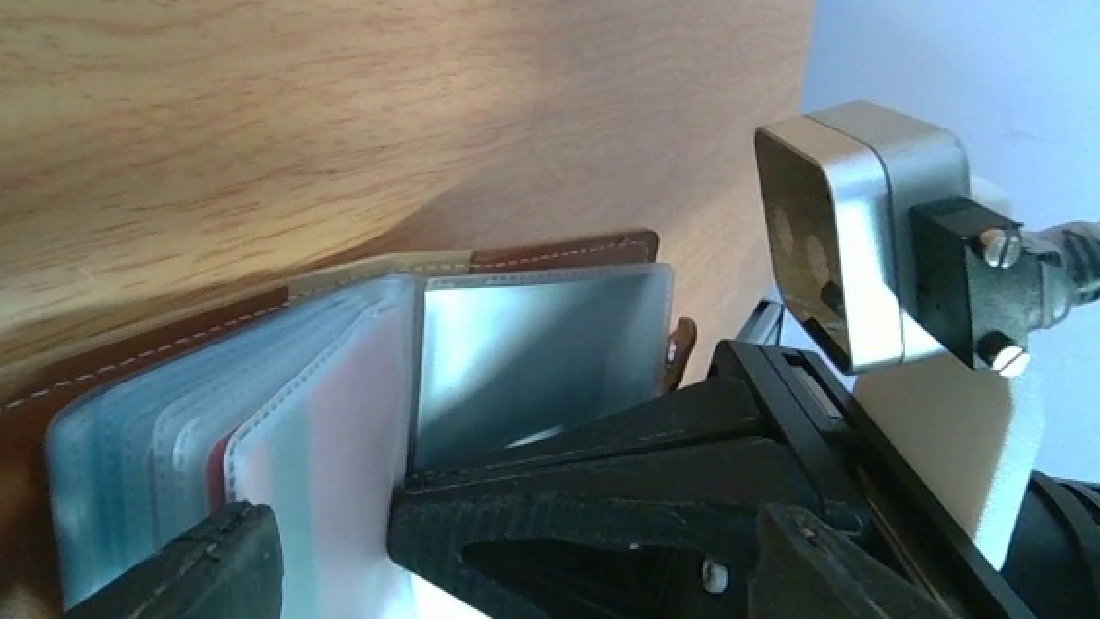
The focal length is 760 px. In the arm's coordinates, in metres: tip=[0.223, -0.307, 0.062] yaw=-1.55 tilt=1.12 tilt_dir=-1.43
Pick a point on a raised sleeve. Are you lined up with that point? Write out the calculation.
Raised sleeve: pixel (331, 479)
Spot straight below the gripper: (297, 473)
Error right in the picture ≈ 0.011 m
Error up in the picture ≈ -0.008 m
Picture right, in the arm's axes = (cos(yaw), sin(yaw)) = (cos(-1.55), sin(-1.55)) = (0.021, -1.000)
Picture up, in the arm's axes = (-sin(yaw), cos(yaw)) = (1.000, 0.021)
Move = error right × picture right + error up × picture up = 0.011 × (0.021, -1.000) + (-0.008) × (1.000, 0.021) = (-0.008, -0.011) m
Goal = tip + move = (0.223, -0.307) + (-0.008, -0.011) = (0.215, -0.318) m
Length of the move = √((-0.008)² + (-0.011)²) = 0.014 m
Lined up (within 0.02 m)? 0.014 < 0.02, so yes
